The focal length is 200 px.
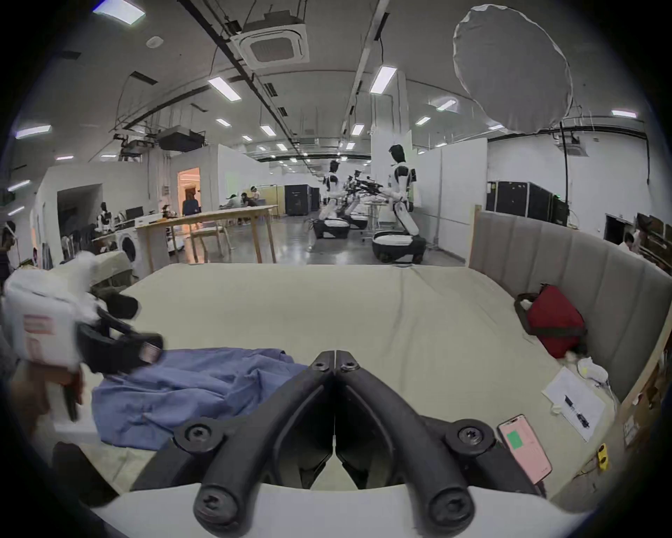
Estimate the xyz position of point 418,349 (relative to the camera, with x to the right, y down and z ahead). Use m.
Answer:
(0.206, 0.201, 0.445)

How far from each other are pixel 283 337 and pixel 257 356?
10.9 centimetres

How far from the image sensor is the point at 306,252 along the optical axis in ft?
9.961

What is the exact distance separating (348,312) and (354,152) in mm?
8687

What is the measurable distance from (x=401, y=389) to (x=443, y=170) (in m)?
3.354

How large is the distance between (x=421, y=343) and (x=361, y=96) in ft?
25.421

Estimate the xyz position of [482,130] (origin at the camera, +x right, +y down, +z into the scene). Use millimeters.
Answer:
(6049, -5733, 5387)

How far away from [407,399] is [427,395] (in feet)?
0.146

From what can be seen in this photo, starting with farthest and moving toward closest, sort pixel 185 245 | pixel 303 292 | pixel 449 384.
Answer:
pixel 185 245, pixel 303 292, pixel 449 384

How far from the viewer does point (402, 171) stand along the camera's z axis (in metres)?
2.092

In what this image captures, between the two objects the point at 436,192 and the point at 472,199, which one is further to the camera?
the point at 436,192

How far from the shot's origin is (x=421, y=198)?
3396 mm

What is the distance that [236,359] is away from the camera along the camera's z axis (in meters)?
0.400

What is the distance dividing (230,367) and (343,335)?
300 millimetres

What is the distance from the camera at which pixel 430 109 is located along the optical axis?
5468mm

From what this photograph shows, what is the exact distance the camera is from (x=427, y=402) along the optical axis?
0.300 metres

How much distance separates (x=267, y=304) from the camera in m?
0.660

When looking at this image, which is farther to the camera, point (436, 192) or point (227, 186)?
point (227, 186)

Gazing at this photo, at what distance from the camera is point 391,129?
4.726 m

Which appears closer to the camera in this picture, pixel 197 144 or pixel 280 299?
pixel 280 299

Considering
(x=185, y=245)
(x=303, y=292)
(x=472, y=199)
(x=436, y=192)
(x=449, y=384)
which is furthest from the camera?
(x=185, y=245)

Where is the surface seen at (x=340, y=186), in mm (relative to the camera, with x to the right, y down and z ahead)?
(83, -1589, 3605)

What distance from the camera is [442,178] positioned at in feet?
8.921
